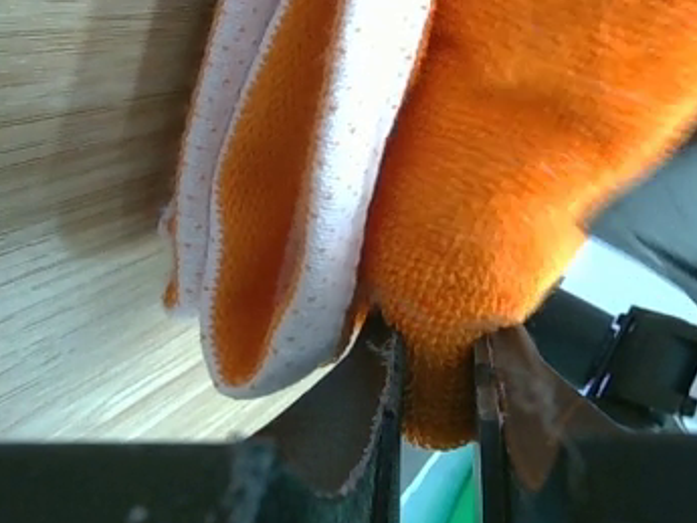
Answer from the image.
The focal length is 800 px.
(1) Who is nearer to the camera, the spot at pixel column 360, row 445 or the spot at pixel column 544, row 140?
Solution: The spot at pixel column 360, row 445.
(2) I'm trying to figure out if the spot at pixel column 168, row 324 or the spot at pixel column 344, row 441 is closer to the camera. Which?
Solution: The spot at pixel column 344, row 441.
(3) How far into the scene is the spot at pixel column 649, row 13, counting from the camera? Roughly is fine. Say it as you would aloud.
Solution: One hundred six millimetres.
(4) Which of the spot at pixel column 671, row 255 and the spot at pixel column 265, row 501 is at the front, depth-wise?
Solution: The spot at pixel column 265, row 501.
